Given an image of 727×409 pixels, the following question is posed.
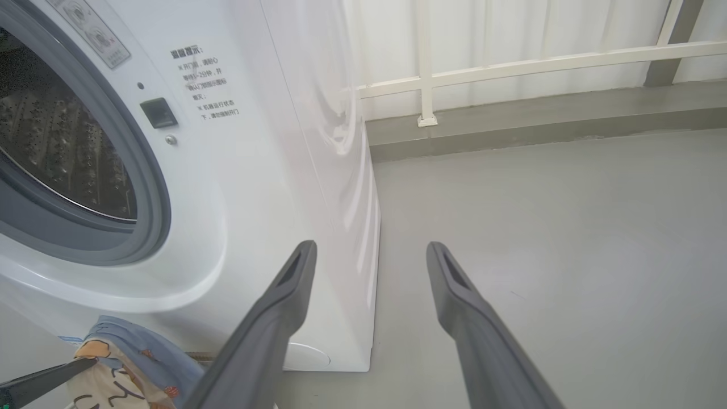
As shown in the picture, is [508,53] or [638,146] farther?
[508,53]

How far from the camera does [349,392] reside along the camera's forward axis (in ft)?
1.54

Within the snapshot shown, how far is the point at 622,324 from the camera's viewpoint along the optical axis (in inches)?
18.29

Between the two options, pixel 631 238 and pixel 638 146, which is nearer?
pixel 631 238

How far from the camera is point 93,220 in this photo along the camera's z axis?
405mm

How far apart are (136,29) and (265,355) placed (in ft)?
0.71

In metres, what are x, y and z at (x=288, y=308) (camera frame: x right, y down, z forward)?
(-0.021, 0.023, 0.079)

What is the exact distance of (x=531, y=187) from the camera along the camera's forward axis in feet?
2.60

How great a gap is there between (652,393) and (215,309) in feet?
2.08

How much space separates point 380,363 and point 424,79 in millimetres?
947

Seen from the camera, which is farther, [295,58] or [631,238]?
[631,238]

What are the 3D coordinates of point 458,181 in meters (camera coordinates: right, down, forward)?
(0.306, -0.142, 0.886)

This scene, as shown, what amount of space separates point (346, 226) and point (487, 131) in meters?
0.82

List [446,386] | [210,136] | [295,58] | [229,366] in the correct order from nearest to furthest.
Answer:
[229,366], [210,136], [295,58], [446,386]

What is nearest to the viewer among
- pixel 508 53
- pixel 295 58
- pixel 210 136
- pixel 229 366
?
pixel 229 366

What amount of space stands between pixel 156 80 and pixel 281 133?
0.322 feet

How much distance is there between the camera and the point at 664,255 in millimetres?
547

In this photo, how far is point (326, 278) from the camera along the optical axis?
30.3 centimetres

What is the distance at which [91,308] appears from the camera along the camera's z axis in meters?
0.40

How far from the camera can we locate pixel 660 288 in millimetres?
497

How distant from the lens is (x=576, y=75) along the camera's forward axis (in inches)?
41.77

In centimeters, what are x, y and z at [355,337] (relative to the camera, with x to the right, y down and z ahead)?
(-1.0, 15.7, 39.5)

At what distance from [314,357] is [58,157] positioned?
567 millimetres
